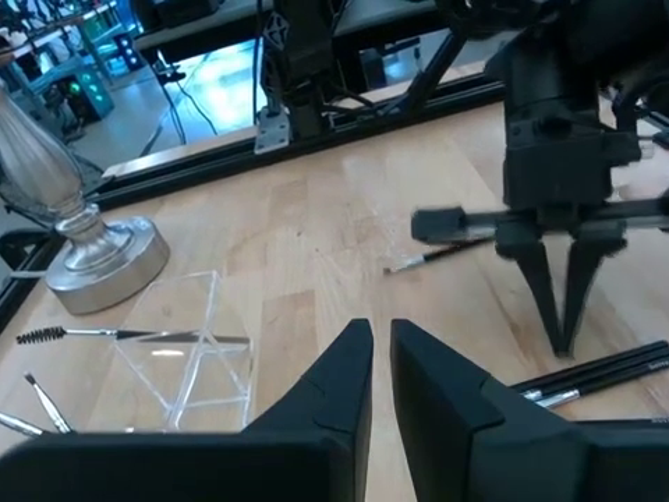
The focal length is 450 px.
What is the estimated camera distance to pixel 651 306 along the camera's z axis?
0.991 ft

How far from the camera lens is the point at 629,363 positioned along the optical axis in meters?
0.273

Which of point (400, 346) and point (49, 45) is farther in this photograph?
point (49, 45)

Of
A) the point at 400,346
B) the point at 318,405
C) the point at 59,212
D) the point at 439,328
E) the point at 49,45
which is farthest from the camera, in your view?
the point at 49,45

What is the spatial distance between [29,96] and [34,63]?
500mm

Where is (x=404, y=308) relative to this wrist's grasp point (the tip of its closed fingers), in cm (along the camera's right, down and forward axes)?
(4.6, 2.6, 24.8)

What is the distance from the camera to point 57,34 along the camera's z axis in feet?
13.971

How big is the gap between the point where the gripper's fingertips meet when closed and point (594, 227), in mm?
209

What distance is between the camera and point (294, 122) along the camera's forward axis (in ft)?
2.061

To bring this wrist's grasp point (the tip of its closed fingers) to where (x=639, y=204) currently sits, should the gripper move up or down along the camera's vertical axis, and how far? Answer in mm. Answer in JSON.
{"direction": "up", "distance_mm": 47}

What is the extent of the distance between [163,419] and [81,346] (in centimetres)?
15.0

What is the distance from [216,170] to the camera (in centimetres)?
63.7

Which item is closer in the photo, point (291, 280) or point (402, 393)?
point (402, 393)

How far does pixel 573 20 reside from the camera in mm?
248

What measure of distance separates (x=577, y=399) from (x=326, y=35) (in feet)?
1.596

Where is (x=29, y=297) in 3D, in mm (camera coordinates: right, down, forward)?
(-354, 54, 518)

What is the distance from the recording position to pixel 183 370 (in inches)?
14.46

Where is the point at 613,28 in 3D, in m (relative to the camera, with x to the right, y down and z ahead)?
(0.141, -0.112, 0.228)

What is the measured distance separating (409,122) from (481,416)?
59.6cm

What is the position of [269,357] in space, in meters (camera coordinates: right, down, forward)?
(-0.051, 0.084, 0.354)

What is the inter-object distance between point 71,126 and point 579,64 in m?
4.739

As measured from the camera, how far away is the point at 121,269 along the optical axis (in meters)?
0.461

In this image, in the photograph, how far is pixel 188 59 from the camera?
101.7 cm

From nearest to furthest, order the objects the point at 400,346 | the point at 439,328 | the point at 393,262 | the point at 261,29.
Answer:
the point at 400,346
the point at 439,328
the point at 393,262
the point at 261,29

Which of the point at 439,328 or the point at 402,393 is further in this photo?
the point at 439,328

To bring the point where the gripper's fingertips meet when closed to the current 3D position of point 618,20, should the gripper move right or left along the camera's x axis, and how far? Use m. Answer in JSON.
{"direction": "right", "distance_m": 0.132}

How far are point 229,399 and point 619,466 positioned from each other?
325mm
